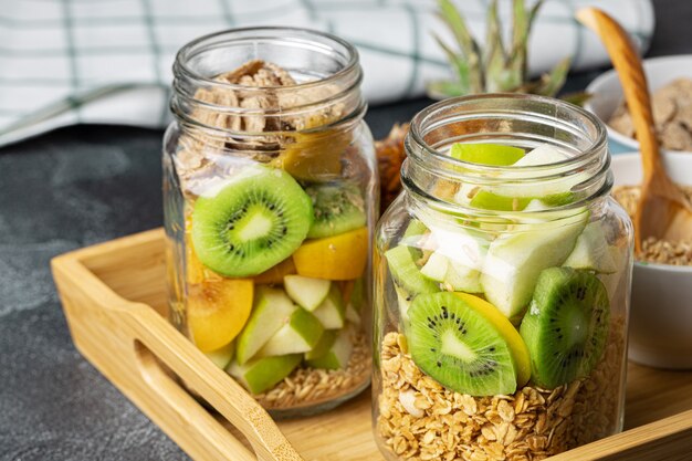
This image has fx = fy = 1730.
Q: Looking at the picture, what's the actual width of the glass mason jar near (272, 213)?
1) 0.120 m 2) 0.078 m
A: 2) 0.078 m
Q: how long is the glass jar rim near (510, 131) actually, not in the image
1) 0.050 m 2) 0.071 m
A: 2) 0.071 m
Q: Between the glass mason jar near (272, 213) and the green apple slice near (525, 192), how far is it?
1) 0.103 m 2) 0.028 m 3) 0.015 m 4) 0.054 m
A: 1) 0.103 m
